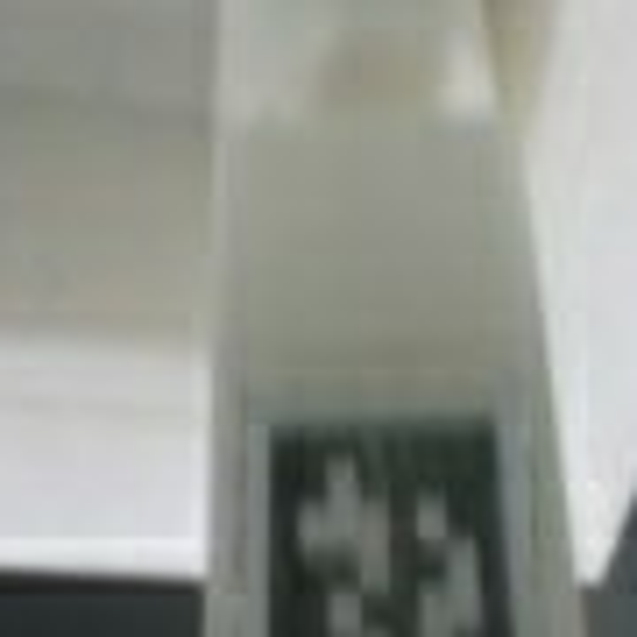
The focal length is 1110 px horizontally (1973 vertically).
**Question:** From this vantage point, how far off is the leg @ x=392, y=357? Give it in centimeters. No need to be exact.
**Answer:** ~10 cm.

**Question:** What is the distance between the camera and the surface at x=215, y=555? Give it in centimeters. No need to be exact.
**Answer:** ~9 cm.

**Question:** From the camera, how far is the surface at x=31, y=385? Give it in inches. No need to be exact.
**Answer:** ~5 in.

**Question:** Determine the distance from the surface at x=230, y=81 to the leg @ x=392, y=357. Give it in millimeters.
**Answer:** ~33 mm.

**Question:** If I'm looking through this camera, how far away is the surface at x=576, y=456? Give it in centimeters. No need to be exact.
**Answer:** ~15 cm.

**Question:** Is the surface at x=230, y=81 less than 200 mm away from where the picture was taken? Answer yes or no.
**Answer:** Yes.

